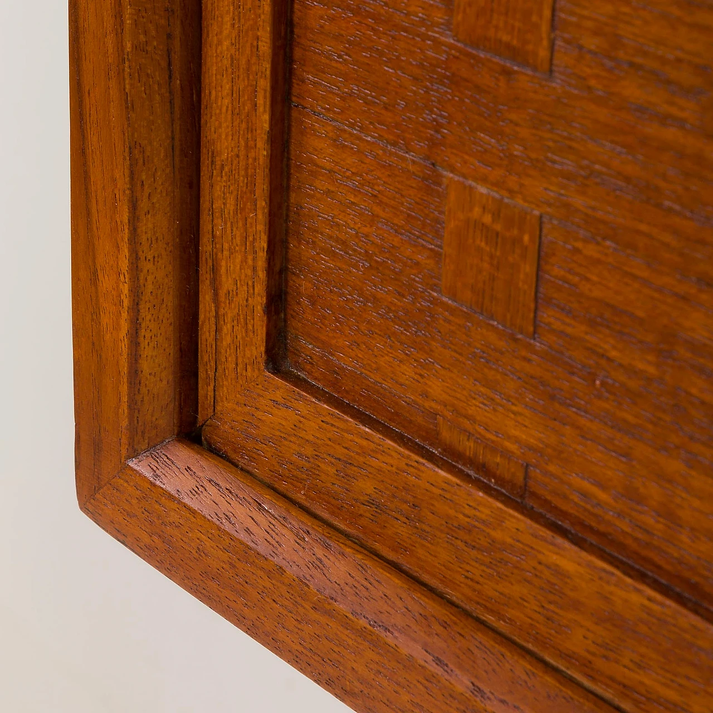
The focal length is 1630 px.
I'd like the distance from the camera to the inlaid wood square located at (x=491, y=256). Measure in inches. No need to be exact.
About 10 in.
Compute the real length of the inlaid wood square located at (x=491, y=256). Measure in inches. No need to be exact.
About 1 in, I think.
